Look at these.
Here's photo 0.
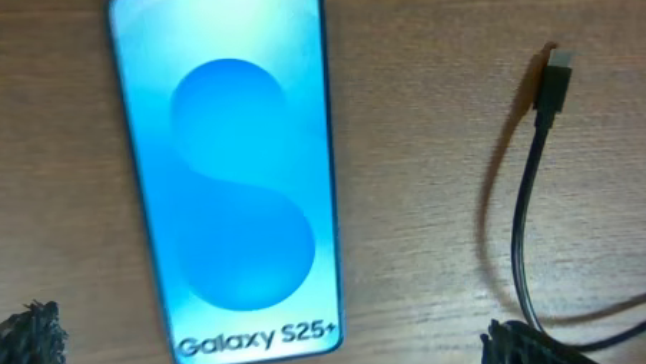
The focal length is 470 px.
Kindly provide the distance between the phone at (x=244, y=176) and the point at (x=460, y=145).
Approx. 0.093 meters.
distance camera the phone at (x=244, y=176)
Approx. 0.179 meters.
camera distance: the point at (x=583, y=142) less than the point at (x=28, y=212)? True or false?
False.
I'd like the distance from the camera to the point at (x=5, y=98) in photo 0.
Approx. 0.160 meters.
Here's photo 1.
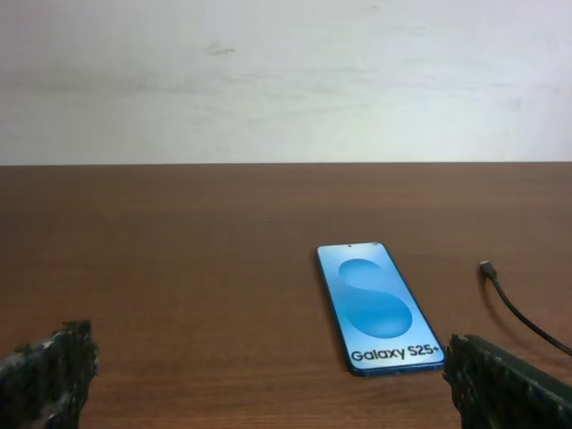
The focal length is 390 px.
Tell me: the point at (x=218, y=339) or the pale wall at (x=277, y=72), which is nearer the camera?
The point at (x=218, y=339).
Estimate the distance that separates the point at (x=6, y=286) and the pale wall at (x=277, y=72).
Approx. 0.424 meters.
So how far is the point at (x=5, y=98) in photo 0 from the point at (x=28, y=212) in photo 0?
Approx. 0.045 meters.
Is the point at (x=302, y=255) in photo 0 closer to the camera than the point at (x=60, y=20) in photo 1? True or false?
True.
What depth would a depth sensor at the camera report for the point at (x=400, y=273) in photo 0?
Approx. 0.216 meters.
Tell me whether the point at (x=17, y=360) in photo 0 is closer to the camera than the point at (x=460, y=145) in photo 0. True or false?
True.
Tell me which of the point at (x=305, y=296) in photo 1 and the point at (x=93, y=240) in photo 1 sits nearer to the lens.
The point at (x=305, y=296) in photo 1.
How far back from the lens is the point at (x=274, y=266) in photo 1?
Approx. 0.401 meters.
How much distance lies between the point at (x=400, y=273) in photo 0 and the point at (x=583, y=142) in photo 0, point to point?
Approx. 0.099 meters.
